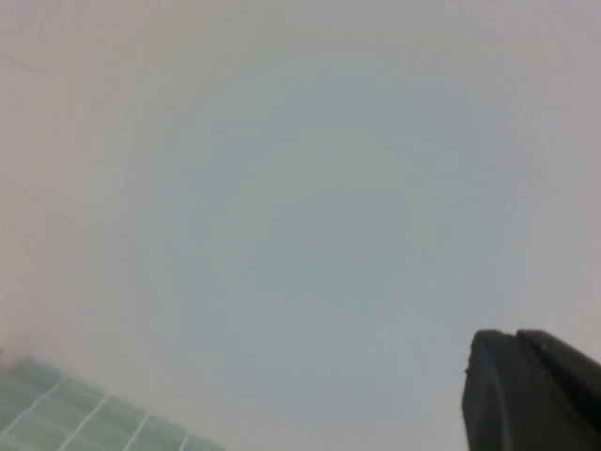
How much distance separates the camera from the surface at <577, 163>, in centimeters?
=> Approximately 41.2 centimeters.
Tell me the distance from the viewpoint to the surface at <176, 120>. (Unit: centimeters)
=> I'd say 42.4 centimeters.
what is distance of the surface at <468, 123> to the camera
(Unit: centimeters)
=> That's 40.7 centimeters.
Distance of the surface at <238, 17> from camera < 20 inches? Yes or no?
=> Yes
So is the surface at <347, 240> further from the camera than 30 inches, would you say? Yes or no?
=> No
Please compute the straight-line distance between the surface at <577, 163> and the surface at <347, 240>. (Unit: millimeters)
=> approx 175 millimeters
